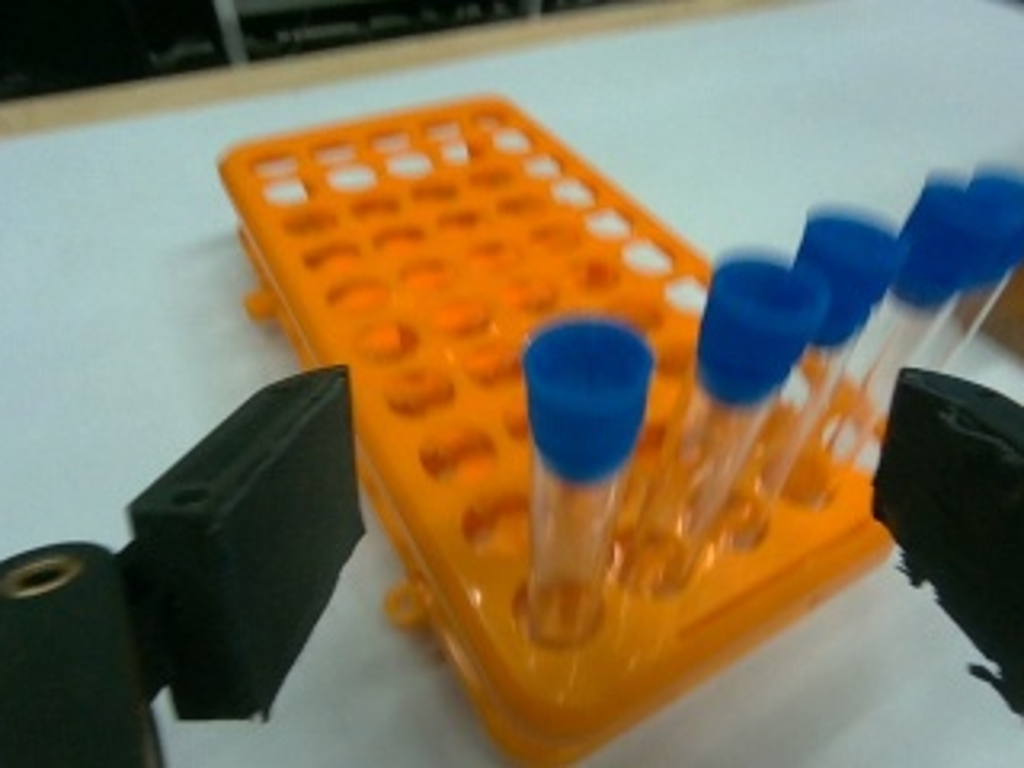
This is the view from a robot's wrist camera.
1. Making a two-panel strip of the blue cap at [590, 356] and the blue-capped tube at [852, 248] arranged as they are in the photo, which panel goes on the right, the blue-capped tube at [852, 248] or the blue cap at [590, 356]?
the blue-capped tube
2. Using clock directions with 12 straight ahead, is the blue-capped tube at [852, 248] nearer 3 o'clock or 9 o'clock for someone in front of the camera facing it?
9 o'clock
3. With x growing to the right, is centre_x minus the test tube at [766, 299]'s x less than zero?
yes
4. If I want a cropped picture showing the blue cap at [590, 356] without the test tube at [766, 299], should I cut from the right or left side?
right
